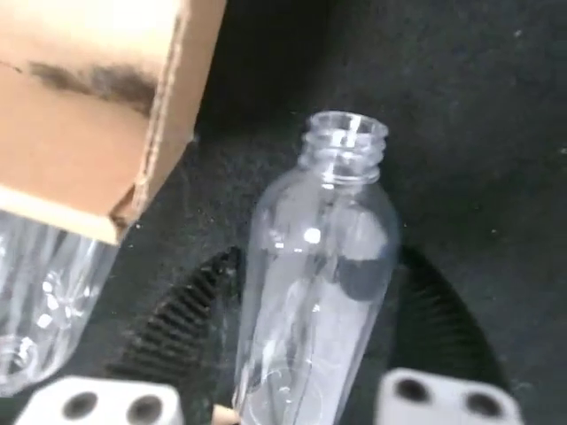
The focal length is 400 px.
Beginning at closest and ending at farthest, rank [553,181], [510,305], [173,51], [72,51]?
1. [173,51]
2. [72,51]
3. [553,181]
4. [510,305]

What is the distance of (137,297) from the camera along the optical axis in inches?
6.09

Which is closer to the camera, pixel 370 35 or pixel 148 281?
pixel 370 35

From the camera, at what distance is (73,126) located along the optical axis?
0.09m

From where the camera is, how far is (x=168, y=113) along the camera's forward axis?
0.08 meters

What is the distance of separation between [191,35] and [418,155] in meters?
0.08

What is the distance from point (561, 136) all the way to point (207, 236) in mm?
113

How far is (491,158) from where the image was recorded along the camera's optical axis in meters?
0.12

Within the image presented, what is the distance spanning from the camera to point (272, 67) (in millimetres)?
111

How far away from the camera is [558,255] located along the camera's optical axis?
0.444ft

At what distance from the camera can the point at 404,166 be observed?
0.12 meters

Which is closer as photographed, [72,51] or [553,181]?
[72,51]

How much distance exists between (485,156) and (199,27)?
90 millimetres

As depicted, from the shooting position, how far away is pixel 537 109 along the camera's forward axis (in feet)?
0.37

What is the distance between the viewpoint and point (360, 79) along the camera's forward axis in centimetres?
11.1

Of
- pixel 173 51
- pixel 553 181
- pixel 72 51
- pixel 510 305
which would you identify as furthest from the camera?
pixel 510 305

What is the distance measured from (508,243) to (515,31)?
67 mm

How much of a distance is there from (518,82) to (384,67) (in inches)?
1.43

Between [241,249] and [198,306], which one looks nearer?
[198,306]

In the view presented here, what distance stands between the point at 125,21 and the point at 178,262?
81mm

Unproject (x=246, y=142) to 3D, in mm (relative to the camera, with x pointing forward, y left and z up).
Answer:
(122, 10, 20)

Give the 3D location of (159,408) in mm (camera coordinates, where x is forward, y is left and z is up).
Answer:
(74, 22, -37)

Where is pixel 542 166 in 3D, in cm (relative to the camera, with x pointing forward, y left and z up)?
(12.0, -7.9, 1.3)
